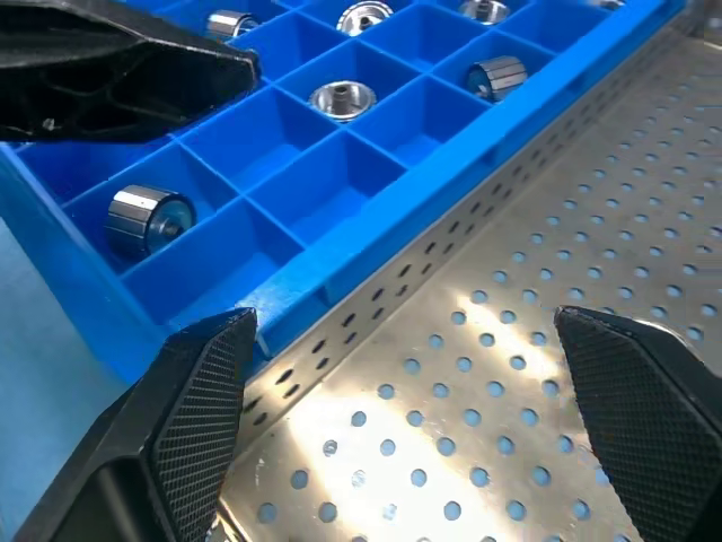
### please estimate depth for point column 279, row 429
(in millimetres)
around 176 millimetres

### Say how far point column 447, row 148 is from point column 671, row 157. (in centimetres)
around 17 centimetres

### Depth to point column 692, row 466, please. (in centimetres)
around 6 centimetres

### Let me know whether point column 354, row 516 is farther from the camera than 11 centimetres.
yep

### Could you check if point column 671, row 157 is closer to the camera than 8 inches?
nope

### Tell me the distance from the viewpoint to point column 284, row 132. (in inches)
around 10 inches

